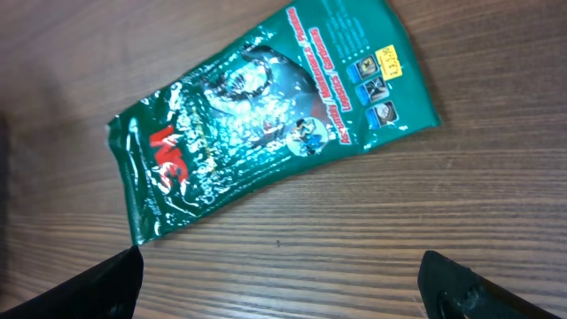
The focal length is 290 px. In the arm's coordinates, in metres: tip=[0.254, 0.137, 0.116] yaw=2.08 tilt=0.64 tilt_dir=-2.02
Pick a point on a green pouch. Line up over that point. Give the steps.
Green pouch: at (307, 94)
Going straight down, the gripper lands at: (350, 219)
Offset right in the image ≈ -0.025 m
Offset up in the image ≈ 0.092 m
Image right, in the arm's axes = (cos(yaw), sin(yaw)) = (cos(2.08), sin(2.08)) = (-0.487, 0.873)
Image up, in the arm's axes = (-sin(yaw), cos(yaw)) = (-0.873, -0.487)
Move = offset right * image right + offset up * image up = -0.025 * (-0.487, 0.873) + 0.092 * (-0.873, -0.487) = (-0.068, -0.067) m
New position = tip + move = (0.254, 0.137) + (-0.068, -0.067) = (0.186, 0.070) m
Length of the move = sqrt((-0.068)^2 + (-0.067)^2) = 0.095 m
Already lined up (within 0.02 m)? 0.095 >= 0.02, so no
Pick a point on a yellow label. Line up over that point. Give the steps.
Yellow label: at (386, 54)
Going straight down, the gripper lands at: (350, 219)
Offset right in the image ≈ 0.030 m
Offset up in the image ≈ 0.111 m
Image right, in the arm's axes = (cos(yaw), sin(yaw)) = (cos(2.08), sin(2.08)) = (-0.487, 0.873)
Image up, in the arm's axes = (-sin(yaw), cos(yaw)) = (-0.873, -0.487)
Move = offset right * image right + offset up * image up = 0.030 * (-0.487, 0.873) + 0.111 * (-0.873, -0.487) = (-0.112, -0.028) m
New position = tip + move = (0.254, 0.137) + (-0.112, -0.028) = (0.142, 0.109) m
Length of the move = sqrt((-0.112)^2 + (-0.028)^2) = 0.115 m
Already lined up (within 0.02 m)? 0.115 >= 0.02, so no
